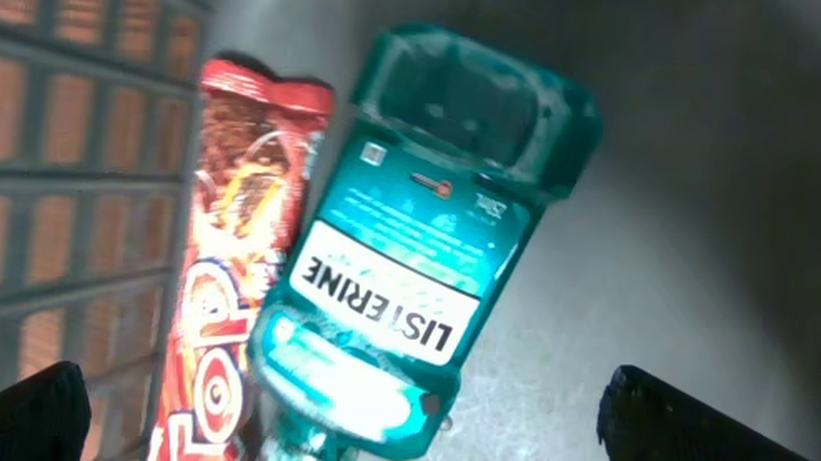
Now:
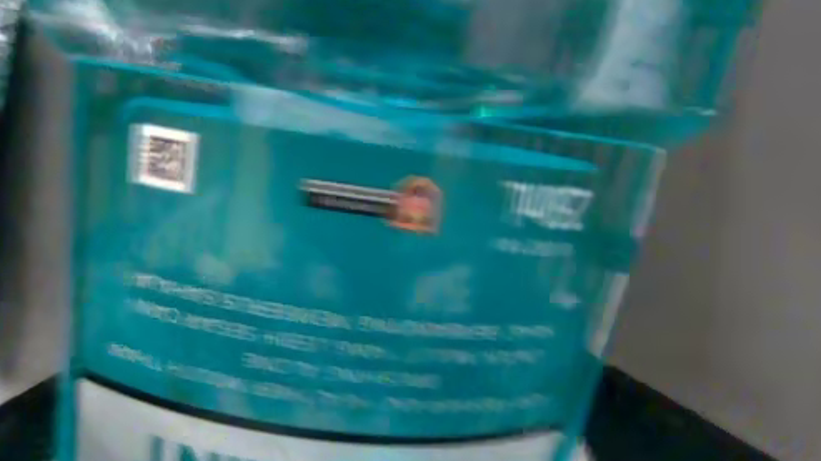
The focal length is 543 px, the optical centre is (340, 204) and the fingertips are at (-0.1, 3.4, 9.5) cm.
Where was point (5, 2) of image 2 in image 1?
[318, 140]
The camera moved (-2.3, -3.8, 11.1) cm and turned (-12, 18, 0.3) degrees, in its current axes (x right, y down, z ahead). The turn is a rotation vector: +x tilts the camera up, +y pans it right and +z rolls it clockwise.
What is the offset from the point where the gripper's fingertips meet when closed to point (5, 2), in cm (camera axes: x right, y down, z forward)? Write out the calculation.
Same point in image 1: (318, 140)
Lens distortion: small
Without the rotation = (318, 140) rotated by (12, -18, -0.3) degrees = (132, 11)
Shift in x = 132 - 5 = 127 px
Pixels from centre = 132 - 340 = -208 px
Depth = (focal length * move right - pixels from centre * move ahead) / shift = (543 * (-2.3) - (-208) * 11.1) / 127 = (-1248.9 - (-2308.8)) / 127 = 1059.9 / 127 = 8.3 cm
Right of the camera = (x - centre x) * depth / focal length = (5 - 340) * 8.3 / 543 = -5.1 cm
Down from the camera = (y - centre y) * depth / focal length = (2 - 204) * 8.3 / 543 = -3.1 cm
Offset = (right, down, depth) - fingertips = (-5.1, -3.1, 8.3) - (-0.1, 3.4, 9.5) = (-5.0, -6.5, -1.2) cm
Between the fingers? no
